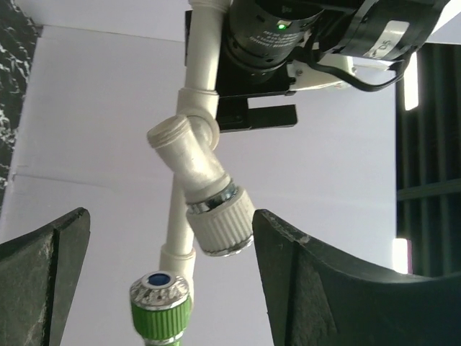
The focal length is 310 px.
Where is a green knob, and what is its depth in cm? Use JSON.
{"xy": [161, 303], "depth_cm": 18.6}
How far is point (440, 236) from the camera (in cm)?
194.6
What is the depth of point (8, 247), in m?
0.093
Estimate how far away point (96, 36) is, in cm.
81.6
